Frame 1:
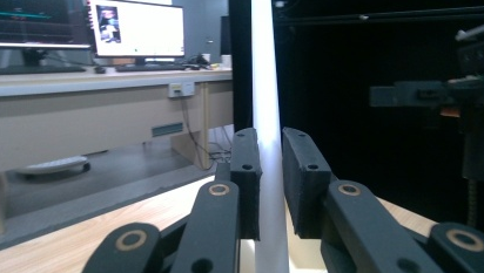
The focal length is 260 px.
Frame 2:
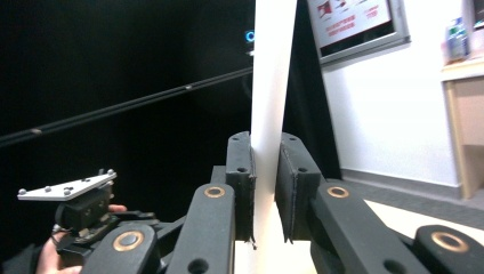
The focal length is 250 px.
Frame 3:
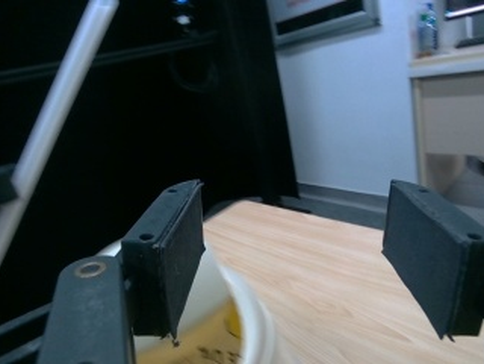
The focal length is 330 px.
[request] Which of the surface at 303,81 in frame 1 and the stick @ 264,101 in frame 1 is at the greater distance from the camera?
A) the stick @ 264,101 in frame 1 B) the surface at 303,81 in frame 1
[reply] B)
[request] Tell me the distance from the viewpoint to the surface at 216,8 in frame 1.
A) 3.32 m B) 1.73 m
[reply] A)
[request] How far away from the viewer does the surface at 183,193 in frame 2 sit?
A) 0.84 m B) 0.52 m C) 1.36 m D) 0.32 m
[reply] C)
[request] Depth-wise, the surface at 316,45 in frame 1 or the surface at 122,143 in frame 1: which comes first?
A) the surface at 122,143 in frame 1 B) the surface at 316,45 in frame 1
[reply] B)
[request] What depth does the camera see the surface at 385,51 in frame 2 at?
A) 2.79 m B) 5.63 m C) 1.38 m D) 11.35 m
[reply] C)
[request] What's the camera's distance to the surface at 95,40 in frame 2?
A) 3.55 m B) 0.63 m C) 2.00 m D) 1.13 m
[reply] D)
